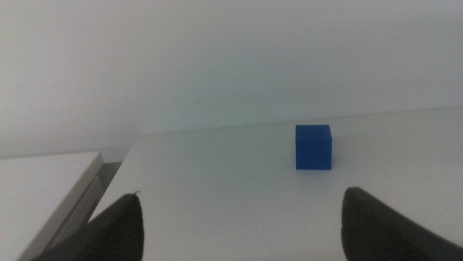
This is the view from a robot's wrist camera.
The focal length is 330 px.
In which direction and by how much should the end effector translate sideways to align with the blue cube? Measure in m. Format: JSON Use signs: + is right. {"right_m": 0.113}
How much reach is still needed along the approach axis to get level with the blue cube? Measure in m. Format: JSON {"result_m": 0.327}
